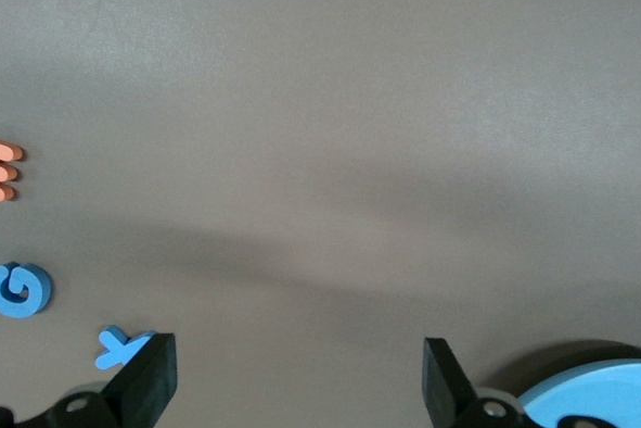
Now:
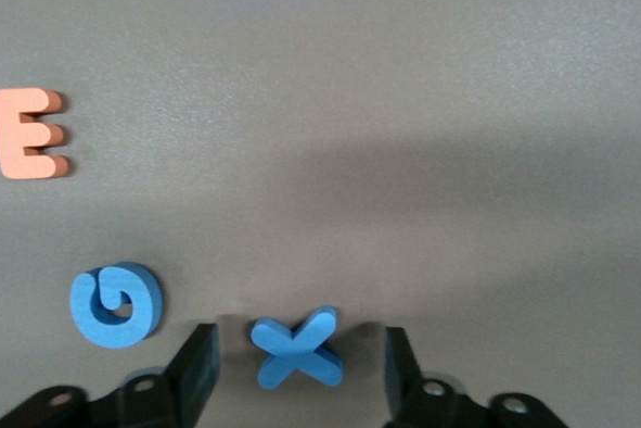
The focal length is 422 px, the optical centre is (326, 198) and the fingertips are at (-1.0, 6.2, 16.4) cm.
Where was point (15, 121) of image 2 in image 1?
out of view
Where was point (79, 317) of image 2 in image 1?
out of view
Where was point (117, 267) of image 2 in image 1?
[25, 269]
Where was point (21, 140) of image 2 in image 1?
out of view
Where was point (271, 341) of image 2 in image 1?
[111, 343]
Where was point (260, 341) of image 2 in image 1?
[104, 341]
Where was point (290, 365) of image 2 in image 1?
[117, 359]
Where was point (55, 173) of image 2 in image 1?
[3, 199]
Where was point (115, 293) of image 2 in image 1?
[19, 284]
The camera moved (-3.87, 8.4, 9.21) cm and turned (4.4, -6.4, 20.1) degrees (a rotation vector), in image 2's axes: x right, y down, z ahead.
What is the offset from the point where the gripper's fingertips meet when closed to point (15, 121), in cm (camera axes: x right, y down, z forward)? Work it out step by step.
Same point in image 1: out of view, so can't triangulate
Depth ≈ 14.6 cm
Right of the camera = (x - centre x) · depth / focal length = (15 - 326) · 14.6 / 422 = -10.8 cm
Down from the camera = (y - centre y) · depth / focal length = (121 - 198) · 14.6 / 422 = -2.7 cm
Offset = (right, down, depth) - fingertips = (-10.8, -2.7, 14.6) - (-1.0, 6.2, 16.4) = (-9.8, -8.9, -1.8) cm
Between the fingers? no
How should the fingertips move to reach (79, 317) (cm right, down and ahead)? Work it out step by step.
Same point in image 1: out of view, so can't triangulate
Depth ≈ 15.4 cm
Right of the camera = (x - centre x) · depth / focal length = (79 - 326) · 15.4 / 422 = -9.0 cm
Down from the camera = (y - centre y) · depth / focal length = (317 - 198) · 15.4 / 422 = 4.3 cm
Offset = (right, down, depth) - fingertips = (-9.0, 4.3, 15.4) - (-1.0, 6.2, 16.4) = (-8.0, -1.9, -1.0) cm
Between the fingers? no
